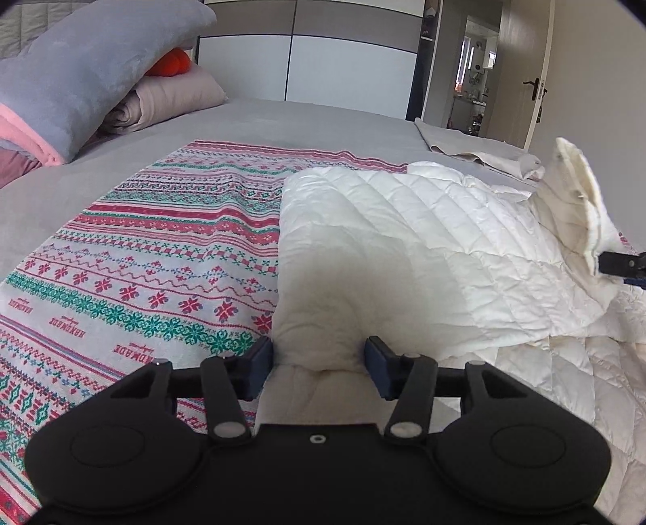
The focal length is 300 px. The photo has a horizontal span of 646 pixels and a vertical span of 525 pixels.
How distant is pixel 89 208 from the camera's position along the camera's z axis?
0.292 meters

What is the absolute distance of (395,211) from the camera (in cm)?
22.4

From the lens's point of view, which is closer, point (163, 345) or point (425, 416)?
point (425, 416)

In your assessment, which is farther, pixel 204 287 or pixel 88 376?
pixel 204 287

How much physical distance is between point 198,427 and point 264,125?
77.0 centimetres

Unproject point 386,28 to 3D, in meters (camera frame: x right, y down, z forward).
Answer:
(0.469, -1.651, 1.475)

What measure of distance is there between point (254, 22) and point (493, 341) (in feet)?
7.697

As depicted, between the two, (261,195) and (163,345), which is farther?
(261,195)

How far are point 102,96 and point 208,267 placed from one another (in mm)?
630

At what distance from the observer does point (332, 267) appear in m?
0.173

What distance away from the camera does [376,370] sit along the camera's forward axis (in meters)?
0.117

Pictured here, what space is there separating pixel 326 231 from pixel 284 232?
3.2 centimetres

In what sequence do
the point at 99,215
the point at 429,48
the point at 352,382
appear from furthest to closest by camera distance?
1. the point at 429,48
2. the point at 99,215
3. the point at 352,382

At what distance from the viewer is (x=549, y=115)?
4.517ft

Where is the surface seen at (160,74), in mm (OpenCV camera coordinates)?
(-494, -627, 691)

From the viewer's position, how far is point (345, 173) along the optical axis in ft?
0.872

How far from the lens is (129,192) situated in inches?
13.02

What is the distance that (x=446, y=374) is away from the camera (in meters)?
0.095

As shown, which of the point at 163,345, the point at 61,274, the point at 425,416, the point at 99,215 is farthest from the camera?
the point at 99,215

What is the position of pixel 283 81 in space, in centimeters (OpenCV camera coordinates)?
(-23.4, -135.5, 180.0)

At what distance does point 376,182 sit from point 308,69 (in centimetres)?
198.3

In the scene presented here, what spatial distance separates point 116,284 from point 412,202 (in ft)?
0.820

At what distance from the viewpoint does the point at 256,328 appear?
0.588 ft
